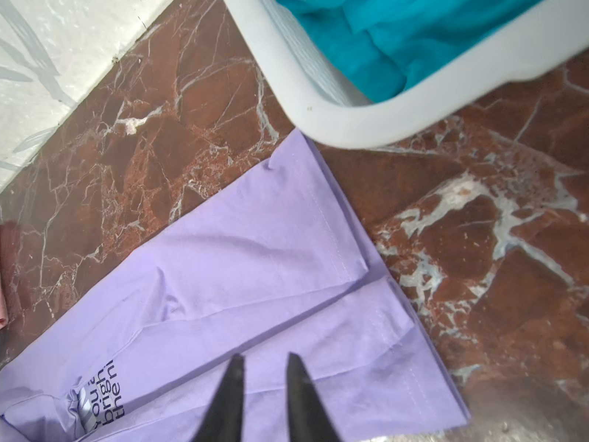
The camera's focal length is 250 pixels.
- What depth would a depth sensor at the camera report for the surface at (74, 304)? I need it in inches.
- 11.9 inches or so.
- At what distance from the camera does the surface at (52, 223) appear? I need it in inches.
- I'd estimate 13.1 inches.
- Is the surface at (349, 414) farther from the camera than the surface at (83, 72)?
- no
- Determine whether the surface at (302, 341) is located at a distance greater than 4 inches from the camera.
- yes
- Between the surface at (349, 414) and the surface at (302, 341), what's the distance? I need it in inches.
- The distance is about 2.1 inches.
